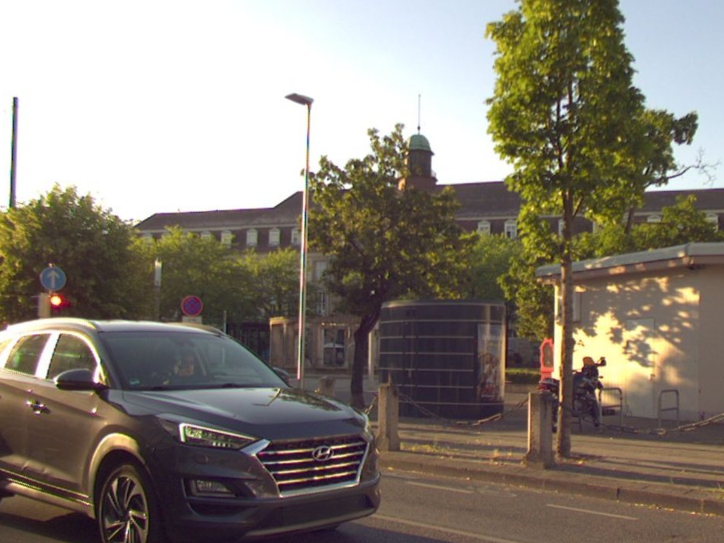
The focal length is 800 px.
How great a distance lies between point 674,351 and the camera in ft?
60.6

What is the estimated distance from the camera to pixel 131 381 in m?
5.62

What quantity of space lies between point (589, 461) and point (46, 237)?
24221 mm

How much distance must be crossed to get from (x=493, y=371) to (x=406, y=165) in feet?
24.2

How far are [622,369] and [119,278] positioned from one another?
1851 cm

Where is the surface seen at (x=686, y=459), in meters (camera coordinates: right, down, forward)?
(4.74, 2.66, 11.21)

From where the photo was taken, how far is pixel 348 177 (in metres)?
22.7

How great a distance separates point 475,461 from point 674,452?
11.1ft

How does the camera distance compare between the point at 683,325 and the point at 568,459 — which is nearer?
the point at 568,459

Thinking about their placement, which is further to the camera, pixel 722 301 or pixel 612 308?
pixel 612 308

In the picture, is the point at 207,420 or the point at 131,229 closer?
the point at 207,420

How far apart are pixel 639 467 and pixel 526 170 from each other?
426 centimetres

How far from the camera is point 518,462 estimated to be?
430 inches

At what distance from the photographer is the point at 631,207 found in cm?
1169

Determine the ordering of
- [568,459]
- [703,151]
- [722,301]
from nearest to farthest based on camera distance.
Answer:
[568,459], [722,301], [703,151]

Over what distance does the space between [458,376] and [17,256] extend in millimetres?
18239

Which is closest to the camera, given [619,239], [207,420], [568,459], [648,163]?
[207,420]

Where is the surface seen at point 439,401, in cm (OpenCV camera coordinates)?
(177, 284, 1778)

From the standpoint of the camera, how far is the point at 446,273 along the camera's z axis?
78.5 feet

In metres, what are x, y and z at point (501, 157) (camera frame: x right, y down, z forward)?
(1.94, -1.54, 11.09)

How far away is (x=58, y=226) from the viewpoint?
98.1ft

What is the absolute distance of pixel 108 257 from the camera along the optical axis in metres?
29.5

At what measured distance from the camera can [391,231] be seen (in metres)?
22.5
